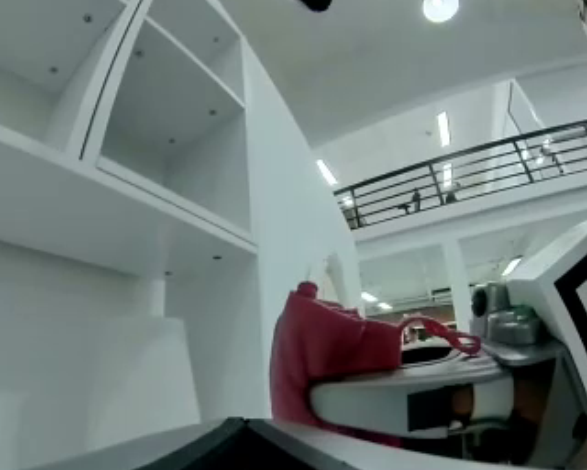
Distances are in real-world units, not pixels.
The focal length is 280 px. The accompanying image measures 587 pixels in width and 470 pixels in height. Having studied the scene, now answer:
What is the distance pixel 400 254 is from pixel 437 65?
9.872 feet

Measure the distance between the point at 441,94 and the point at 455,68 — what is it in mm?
499

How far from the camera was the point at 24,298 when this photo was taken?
0.279m

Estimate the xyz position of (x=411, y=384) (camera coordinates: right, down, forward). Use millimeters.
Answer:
(50, 58, 101)

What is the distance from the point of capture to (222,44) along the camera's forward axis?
0.641m

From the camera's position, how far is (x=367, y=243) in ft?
13.078

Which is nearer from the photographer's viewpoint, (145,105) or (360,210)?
(145,105)

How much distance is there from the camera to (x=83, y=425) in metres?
0.296

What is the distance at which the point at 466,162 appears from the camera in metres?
3.799

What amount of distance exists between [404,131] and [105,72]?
211.77 inches

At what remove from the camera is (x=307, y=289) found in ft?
0.514

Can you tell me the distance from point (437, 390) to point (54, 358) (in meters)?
0.475

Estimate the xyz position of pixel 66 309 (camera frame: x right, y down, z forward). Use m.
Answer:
(-0.353, 0.106, 0.333)

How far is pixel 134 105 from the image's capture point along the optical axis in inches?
17.41

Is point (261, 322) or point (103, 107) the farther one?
point (261, 322)

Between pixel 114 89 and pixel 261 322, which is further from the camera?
pixel 261 322

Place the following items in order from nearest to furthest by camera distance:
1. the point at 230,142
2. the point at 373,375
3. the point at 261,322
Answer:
1. the point at 373,375
2. the point at 261,322
3. the point at 230,142

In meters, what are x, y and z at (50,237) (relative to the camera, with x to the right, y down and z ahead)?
(-0.304, -0.009, 0.272)

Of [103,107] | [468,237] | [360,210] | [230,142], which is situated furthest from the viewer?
[360,210]

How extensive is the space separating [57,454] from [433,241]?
4018 millimetres

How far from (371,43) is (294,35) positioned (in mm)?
1183

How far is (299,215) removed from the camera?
4.184 ft

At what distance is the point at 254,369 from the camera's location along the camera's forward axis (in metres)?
0.360
